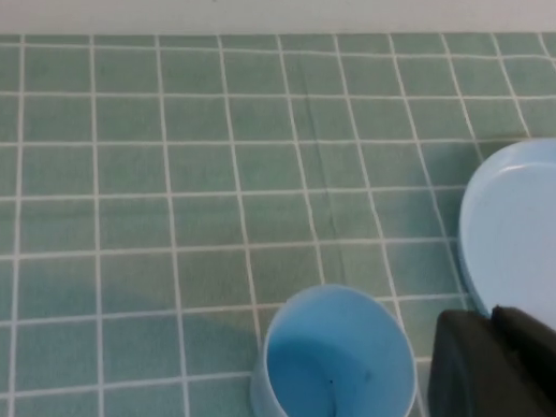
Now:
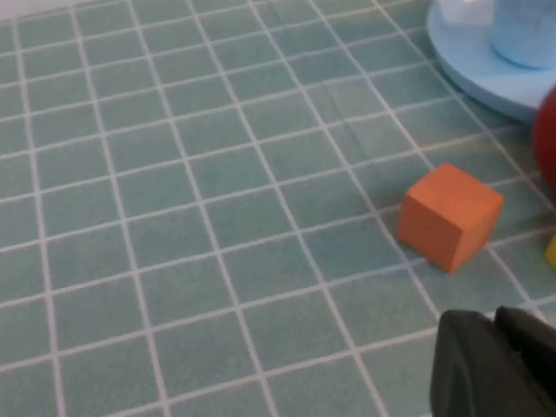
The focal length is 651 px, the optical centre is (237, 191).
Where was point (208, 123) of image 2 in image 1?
[215, 262]
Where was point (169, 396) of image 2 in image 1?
out of view
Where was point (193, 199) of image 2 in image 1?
[182, 368]
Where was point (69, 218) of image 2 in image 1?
[50, 363]
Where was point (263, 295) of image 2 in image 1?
out of view
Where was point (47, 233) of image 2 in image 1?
[25, 379]
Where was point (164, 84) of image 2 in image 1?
[178, 192]
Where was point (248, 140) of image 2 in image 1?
[251, 298]
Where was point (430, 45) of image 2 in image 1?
[456, 215]
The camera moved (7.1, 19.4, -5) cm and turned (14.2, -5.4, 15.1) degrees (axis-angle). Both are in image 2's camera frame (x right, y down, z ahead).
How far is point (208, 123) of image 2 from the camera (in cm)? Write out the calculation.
Match in image 1: (215, 262)
Lens distortion: small
Corrected for the turn = (215, 262) rotated by (-14.2, 5.4, -15.1) degrees = (319, 427)
Disparity in y = 427 - 123 = 304 px
Pixels from centre = 427 - 191 = 236 px
Depth = (focal length * move down - pixels from centre * move ahead) / disparity = (651 * 19.4 - 236 * (-5)) / 304 = (12629.4 - (-1180)) / 304 = 13809.4 / 304 = 45.4 cm
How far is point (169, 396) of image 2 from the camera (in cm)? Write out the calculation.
Match in image 1: out of view, so can't triangulate
Depth ≈ 31.9 cm
